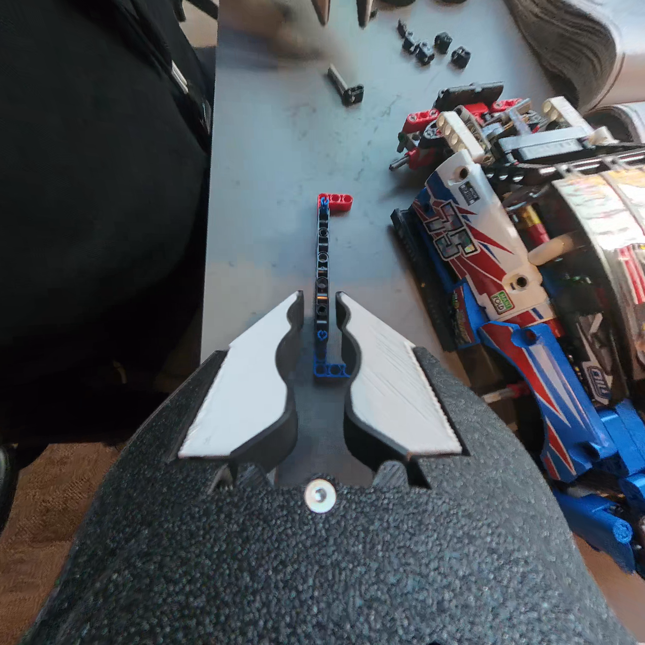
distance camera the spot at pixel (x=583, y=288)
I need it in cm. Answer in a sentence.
The photo places the spot at pixel (x=583, y=288) at a depth of 10.8 cm.

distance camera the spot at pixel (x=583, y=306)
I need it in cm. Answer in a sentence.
The photo places the spot at pixel (x=583, y=306) at a depth of 10.7 cm.

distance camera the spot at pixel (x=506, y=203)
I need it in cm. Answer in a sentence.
The photo places the spot at pixel (x=506, y=203) at a depth of 13.8 cm.

